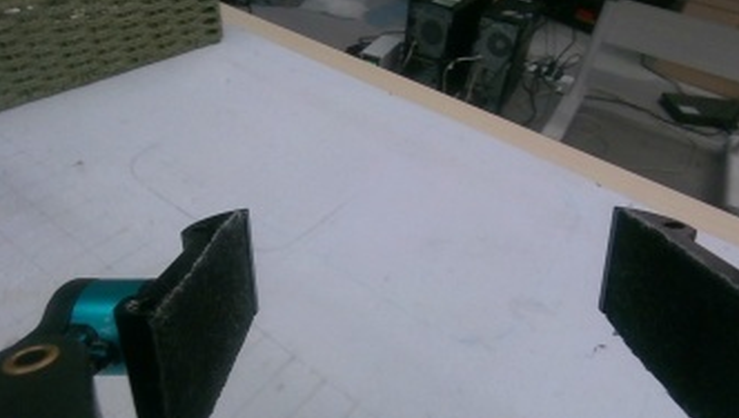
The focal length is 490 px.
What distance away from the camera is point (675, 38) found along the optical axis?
1.59 m

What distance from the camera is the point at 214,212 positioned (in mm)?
310

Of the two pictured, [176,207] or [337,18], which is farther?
[337,18]

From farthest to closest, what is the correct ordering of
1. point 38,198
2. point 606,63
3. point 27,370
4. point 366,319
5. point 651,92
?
point 606,63 > point 651,92 > point 38,198 > point 366,319 > point 27,370

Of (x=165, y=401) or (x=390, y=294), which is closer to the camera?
(x=165, y=401)

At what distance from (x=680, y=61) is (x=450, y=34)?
78.5 centimetres

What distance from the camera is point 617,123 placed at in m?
1.88

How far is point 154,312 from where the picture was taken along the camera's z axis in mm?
63

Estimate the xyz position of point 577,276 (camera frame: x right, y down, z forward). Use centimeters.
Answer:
(12.9, 4.2, 29.7)

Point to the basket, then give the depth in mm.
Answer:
(50,21), 371 mm

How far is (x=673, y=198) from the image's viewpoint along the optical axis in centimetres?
39.0

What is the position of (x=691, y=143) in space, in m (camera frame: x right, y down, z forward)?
(1.229, -0.251, 1.820)

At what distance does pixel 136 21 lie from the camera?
425 millimetres

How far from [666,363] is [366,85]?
410 mm

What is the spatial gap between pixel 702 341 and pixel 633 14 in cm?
187.1

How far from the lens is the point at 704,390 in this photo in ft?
0.24

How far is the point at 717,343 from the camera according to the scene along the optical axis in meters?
0.07

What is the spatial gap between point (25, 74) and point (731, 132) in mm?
2249
